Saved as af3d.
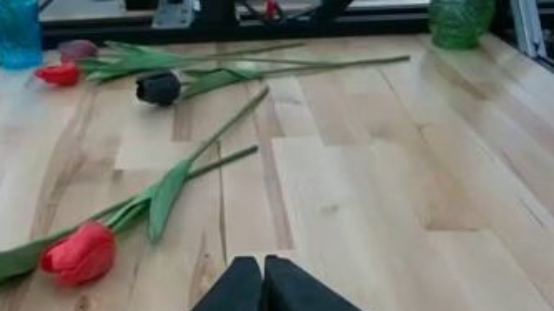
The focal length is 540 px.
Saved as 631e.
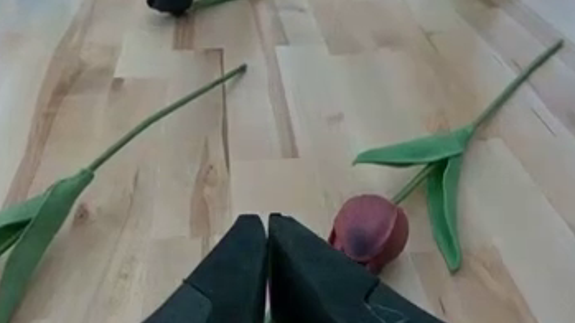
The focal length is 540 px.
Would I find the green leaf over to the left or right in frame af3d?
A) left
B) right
A

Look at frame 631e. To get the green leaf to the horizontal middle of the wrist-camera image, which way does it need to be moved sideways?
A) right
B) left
A

